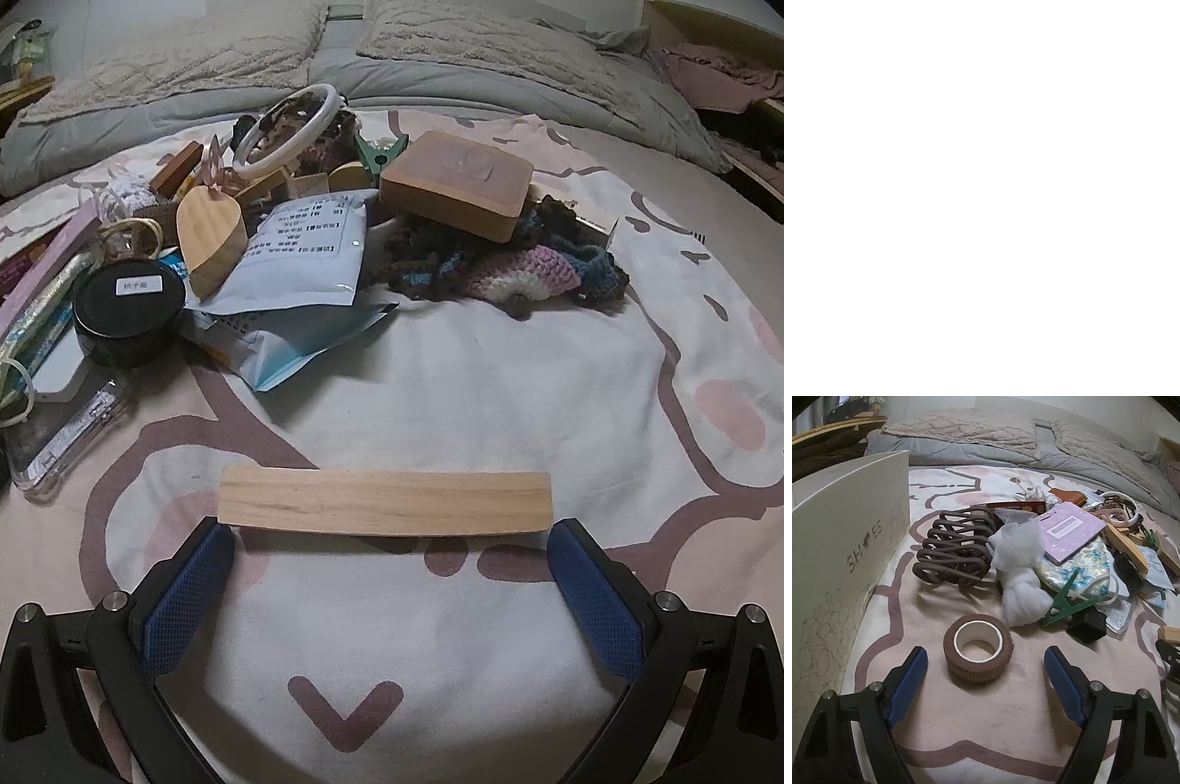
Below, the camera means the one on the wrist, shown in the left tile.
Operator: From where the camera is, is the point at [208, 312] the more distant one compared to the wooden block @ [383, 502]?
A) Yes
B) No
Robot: A) Yes
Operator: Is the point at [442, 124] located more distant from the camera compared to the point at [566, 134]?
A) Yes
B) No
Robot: B) No
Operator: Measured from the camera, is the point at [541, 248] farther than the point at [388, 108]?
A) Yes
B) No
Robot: B) No
